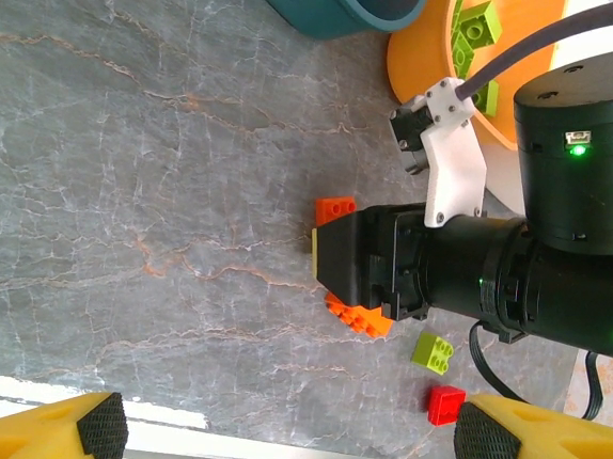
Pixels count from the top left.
[request] Would turning the camera left swing it toward or away from the red lego near (445, 400)?
[reply] away from
[request] I want a half-size crop that includes the red lego near (445, 400). Which half do I discard, right or left?
[reply] left
